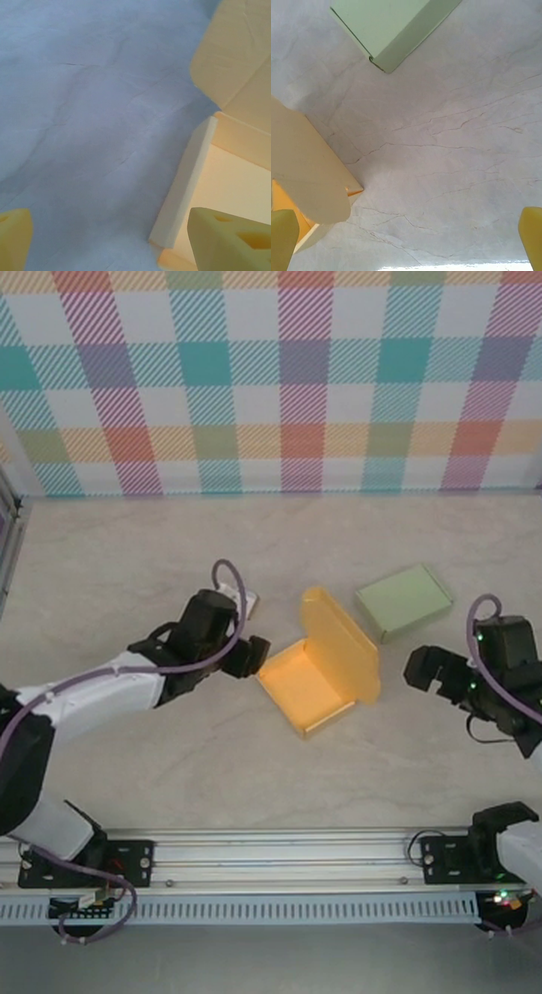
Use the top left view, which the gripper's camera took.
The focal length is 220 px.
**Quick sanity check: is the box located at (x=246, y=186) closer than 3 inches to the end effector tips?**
nope

